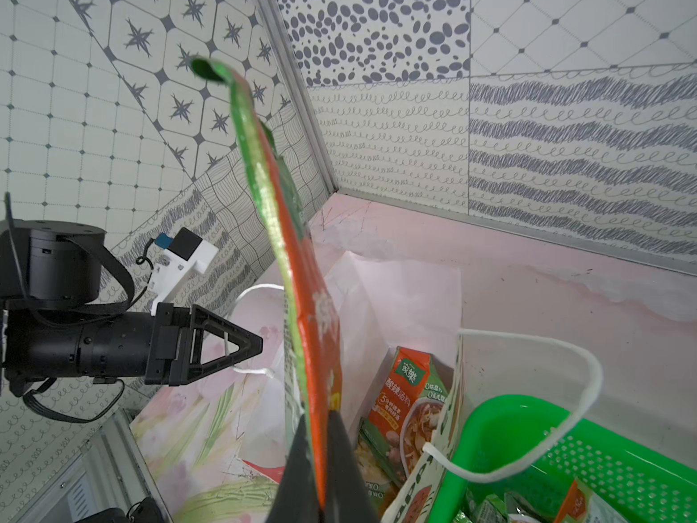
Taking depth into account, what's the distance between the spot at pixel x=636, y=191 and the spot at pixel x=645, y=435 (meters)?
0.311 m
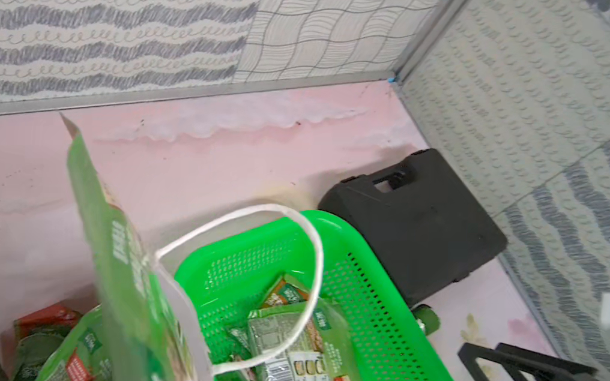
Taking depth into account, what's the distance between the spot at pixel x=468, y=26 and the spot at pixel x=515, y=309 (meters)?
0.481 m
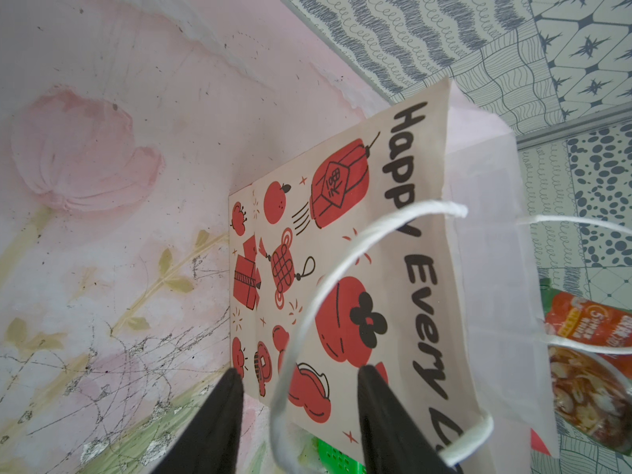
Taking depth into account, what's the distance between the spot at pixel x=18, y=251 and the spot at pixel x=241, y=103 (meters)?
0.274 m
